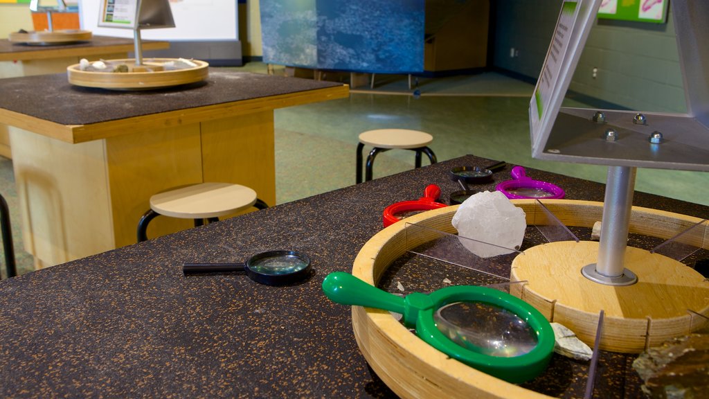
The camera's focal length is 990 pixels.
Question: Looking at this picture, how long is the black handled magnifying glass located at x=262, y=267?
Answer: 16cm

